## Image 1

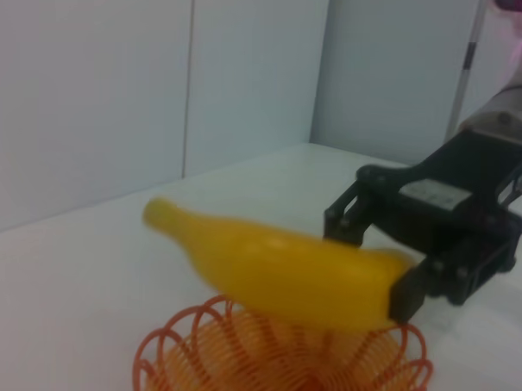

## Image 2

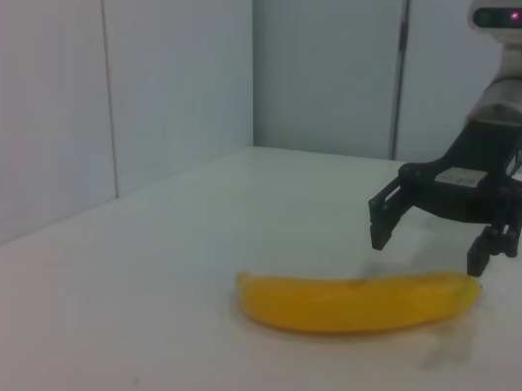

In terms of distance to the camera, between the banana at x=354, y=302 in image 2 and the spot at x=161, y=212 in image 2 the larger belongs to the spot at x=161, y=212 in image 2.
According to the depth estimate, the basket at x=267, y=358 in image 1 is 0.327 m from the camera.
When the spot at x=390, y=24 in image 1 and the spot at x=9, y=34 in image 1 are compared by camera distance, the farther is the spot at x=390, y=24 in image 1.
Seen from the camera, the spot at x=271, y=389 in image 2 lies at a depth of 0.375 m.
